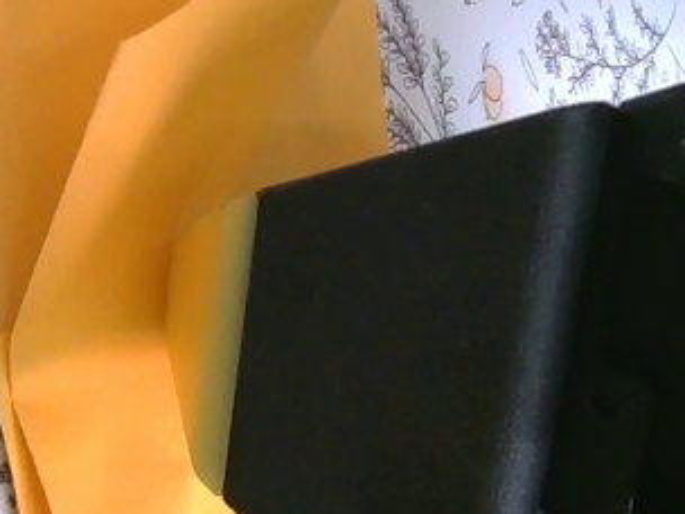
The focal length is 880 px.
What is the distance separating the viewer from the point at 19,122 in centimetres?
11.4

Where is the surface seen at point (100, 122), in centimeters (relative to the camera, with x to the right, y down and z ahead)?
(-3.3, -1.8, 11.9)

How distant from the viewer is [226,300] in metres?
0.099

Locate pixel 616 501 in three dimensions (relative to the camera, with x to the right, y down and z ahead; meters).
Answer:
(0.027, 0.024, 0.086)

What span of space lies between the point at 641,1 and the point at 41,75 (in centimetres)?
25.0

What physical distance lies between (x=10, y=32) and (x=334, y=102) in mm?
69

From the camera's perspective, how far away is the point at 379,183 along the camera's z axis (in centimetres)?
8.9

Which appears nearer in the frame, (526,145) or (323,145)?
(526,145)

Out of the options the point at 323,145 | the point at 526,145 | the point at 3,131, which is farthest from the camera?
the point at 323,145

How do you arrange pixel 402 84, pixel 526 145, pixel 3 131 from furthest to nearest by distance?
pixel 402 84 > pixel 3 131 > pixel 526 145

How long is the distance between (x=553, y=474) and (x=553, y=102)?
177 mm

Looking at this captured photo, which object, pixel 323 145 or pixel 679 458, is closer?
pixel 679 458

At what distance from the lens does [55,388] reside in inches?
4.55

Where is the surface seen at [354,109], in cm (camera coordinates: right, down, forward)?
(0.2, -2.9, 17.4)

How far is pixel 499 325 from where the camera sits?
3.30 inches

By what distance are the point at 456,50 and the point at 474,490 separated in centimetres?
14.2

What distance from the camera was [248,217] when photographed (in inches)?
3.85

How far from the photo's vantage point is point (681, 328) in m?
0.085

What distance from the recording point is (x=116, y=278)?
0.123 metres

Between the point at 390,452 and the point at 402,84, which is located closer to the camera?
the point at 390,452

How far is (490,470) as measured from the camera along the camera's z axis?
8.4cm

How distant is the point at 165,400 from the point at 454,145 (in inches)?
2.68
